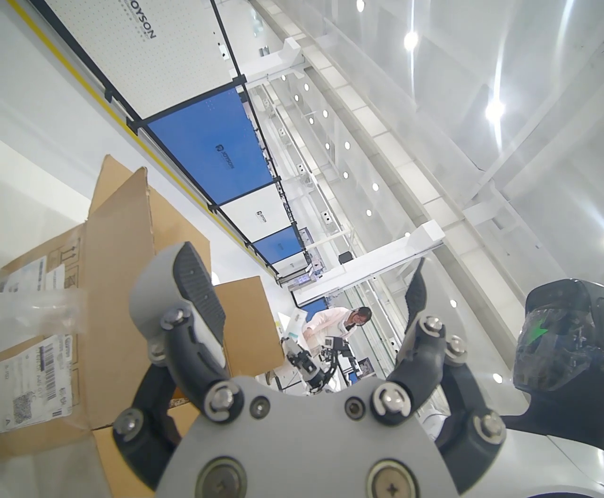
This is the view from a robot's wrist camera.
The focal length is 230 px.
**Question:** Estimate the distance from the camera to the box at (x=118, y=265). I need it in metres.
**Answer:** 0.2 meters

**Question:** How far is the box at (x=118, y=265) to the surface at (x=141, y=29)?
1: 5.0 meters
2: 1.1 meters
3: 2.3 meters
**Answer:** 3

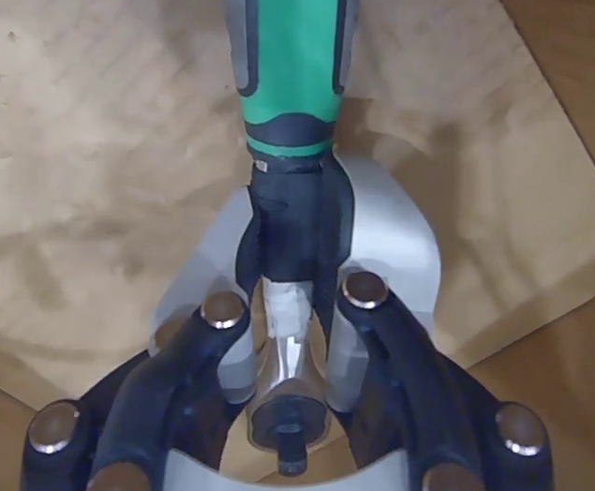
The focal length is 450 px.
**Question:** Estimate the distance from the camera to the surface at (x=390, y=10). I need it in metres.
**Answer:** 0.1 meters

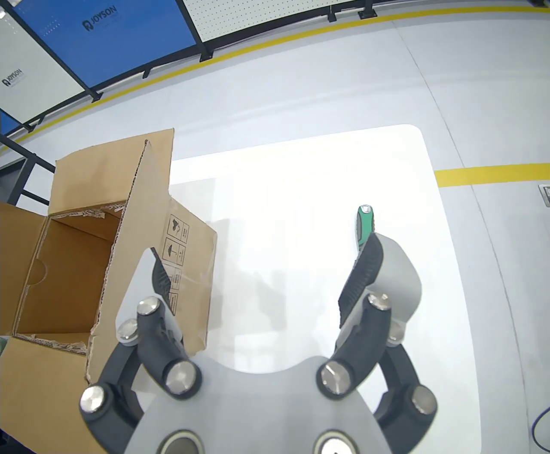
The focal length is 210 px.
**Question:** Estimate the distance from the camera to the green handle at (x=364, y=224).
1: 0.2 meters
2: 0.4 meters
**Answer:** 2

